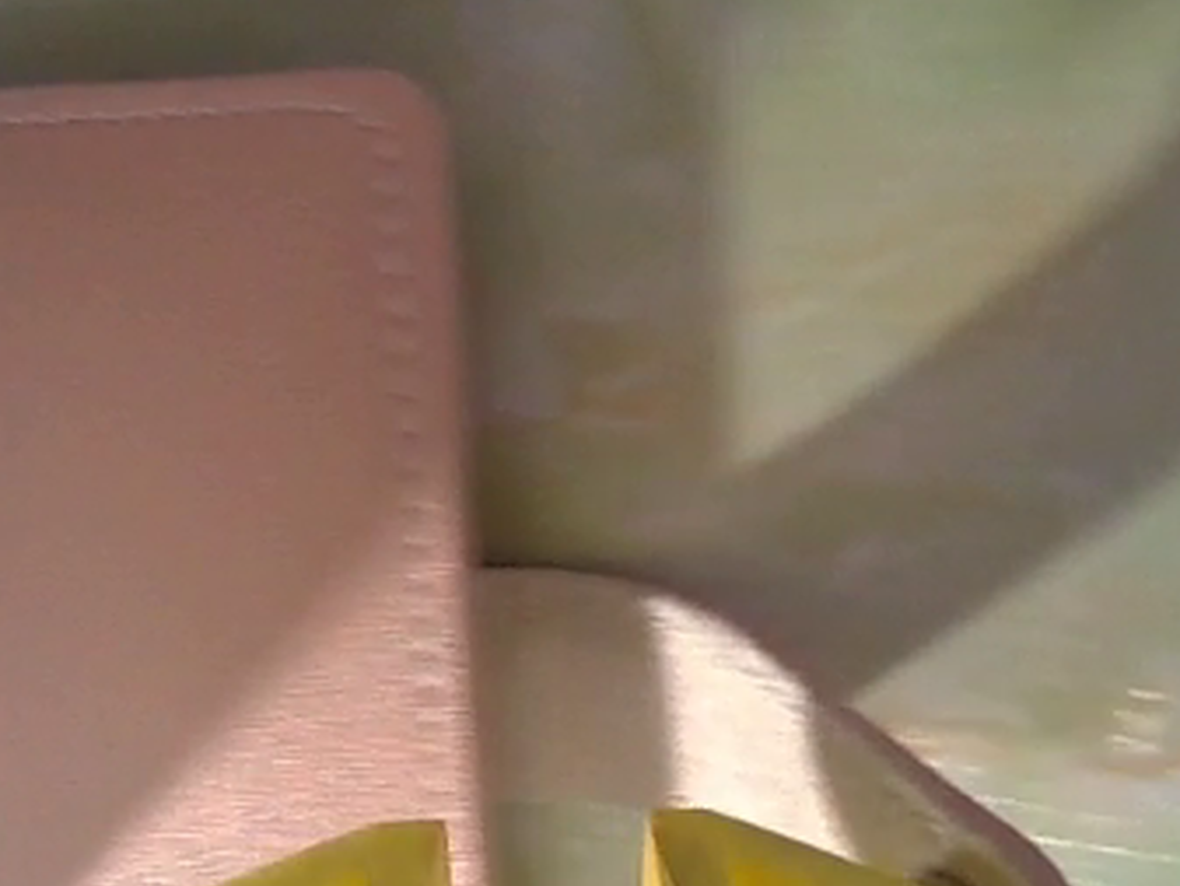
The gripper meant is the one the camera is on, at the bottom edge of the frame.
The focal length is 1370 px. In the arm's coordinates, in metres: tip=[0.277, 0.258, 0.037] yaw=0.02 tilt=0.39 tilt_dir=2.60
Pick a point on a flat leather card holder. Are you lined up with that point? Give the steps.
Flat leather card holder: pixel (127, 523)
Spot straight below the gripper: (633, 724)
Offset right in the picture ≈ -0.044 m
Offset up in the picture ≈ 0.016 m
Picture right, in the arm's axes = (cos(yaw), sin(yaw)) = (cos(0.02), sin(0.02)) = (1.000, 0.020)
Picture up, in the arm's axes = (-sin(yaw), cos(yaw)) = (-0.020, 1.000)
Move = offset right * picture right + offset up * picture up = -0.044 * (1.000, 0.020) + 0.016 * (-0.020, 1.000) = (-0.044, 0.015) m
Target = tip + move = (0.277, 0.258) + (-0.044, 0.015) = (0.233, 0.273) m
Length of the move = sqrt((-0.044)^2 + 0.015^2) = 0.046 m
Lined up (within 0.02 m)? 0.046 >= 0.02, so no
